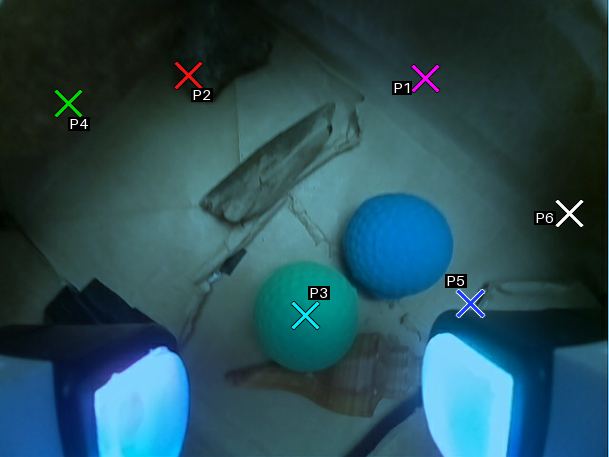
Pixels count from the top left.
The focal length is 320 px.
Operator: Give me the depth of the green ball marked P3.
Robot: 0.106 m
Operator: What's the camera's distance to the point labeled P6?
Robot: 0.130 m
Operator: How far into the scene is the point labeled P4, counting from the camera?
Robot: 0.128 m
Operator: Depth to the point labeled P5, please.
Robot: 0.136 m
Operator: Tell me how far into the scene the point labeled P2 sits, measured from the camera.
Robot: 0.126 m
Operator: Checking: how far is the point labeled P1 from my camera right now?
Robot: 0.132 m
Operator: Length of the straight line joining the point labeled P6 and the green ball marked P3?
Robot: 0.128 m
